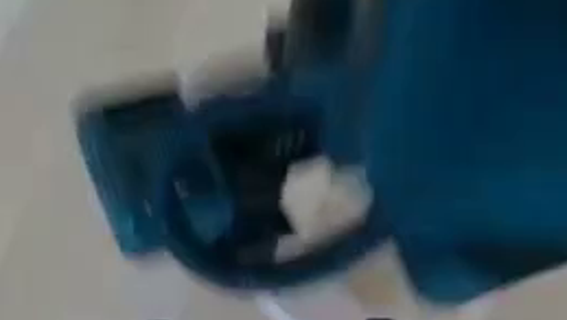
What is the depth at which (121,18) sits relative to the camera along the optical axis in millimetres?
397

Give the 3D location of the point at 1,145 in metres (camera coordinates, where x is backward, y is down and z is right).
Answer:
(-0.360, -0.008, -0.149)

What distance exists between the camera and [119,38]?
0.392 meters

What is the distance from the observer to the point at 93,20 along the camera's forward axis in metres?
0.394

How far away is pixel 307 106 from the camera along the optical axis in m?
0.216

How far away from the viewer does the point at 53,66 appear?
38.0cm

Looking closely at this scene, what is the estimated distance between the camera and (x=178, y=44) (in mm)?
394

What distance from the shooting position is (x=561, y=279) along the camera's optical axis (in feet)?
1.218

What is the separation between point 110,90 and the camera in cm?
37.9

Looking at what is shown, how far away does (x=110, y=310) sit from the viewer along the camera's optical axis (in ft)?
1.099
